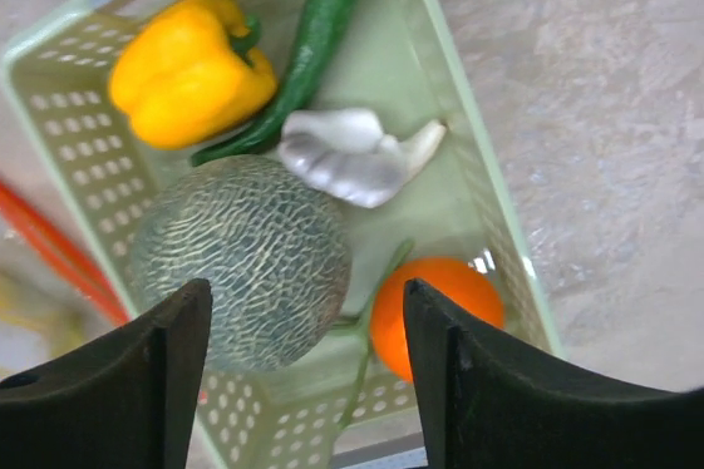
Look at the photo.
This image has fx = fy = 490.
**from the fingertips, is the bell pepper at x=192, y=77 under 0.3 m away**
Yes.

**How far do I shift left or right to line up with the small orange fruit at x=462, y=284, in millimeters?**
Taken left-right from the claw, the small orange fruit at x=462, y=284 is located 84 mm to the right.

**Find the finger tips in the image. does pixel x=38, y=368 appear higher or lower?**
In the image, pixel x=38, y=368 appears lower than the finger tips.

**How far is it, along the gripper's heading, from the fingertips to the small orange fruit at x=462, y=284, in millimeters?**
The fingertips would draw level with the small orange fruit at x=462, y=284 after a forward move of 68 mm.

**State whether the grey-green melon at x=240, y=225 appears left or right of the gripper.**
To grasp the grey-green melon at x=240, y=225, the jaws have to slide left.

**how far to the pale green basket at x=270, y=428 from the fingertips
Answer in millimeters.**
The gap between the jaw tips and the pale green basket at x=270, y=428 is about 234 mm.

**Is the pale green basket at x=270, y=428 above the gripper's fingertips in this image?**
No.

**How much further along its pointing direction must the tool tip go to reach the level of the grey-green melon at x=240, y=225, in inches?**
For the fingertips to be even with the grey-green melon at x=240, y=225, the arm must advance 2.5 in.

